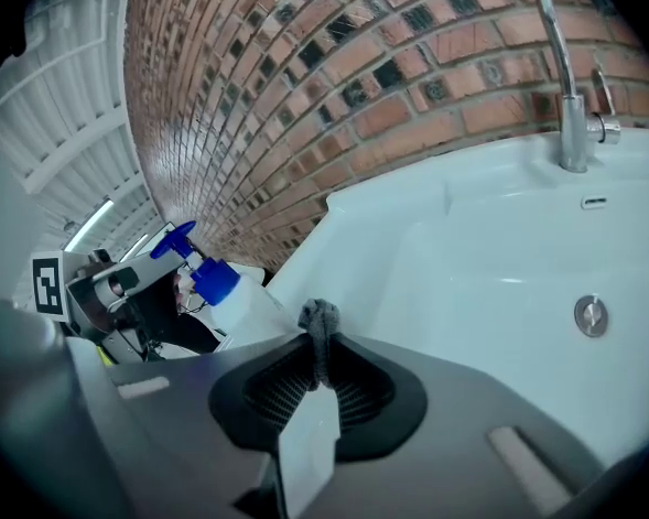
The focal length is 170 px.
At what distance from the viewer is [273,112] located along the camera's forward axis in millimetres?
318

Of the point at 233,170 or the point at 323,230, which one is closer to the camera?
the point at 323,230

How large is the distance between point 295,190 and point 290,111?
0.740ft

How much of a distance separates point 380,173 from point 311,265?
24.8 centimetres

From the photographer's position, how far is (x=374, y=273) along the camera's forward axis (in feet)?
0.790

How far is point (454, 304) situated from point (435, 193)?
0.182 meters

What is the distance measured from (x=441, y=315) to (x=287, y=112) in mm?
506

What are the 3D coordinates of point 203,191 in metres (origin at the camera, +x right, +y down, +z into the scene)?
(-0.731, -0.407, 0.825)

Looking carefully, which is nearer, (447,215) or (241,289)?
(241,289)

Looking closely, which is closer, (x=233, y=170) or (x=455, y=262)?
(x=455, y=262)

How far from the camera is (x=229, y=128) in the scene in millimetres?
404

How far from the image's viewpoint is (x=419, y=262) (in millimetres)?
226

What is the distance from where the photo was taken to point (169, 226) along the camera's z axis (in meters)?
2.232

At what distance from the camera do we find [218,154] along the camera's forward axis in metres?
0.524

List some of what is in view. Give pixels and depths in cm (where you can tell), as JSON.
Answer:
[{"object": "blue pump", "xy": [180, 245], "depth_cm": 8.7}, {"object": "faucet", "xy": [565, 87]}]

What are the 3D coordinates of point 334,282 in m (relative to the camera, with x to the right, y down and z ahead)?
(0.016, 0.038, 0.270)

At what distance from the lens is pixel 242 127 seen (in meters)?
0.385

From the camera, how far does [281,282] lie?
0.983 feet
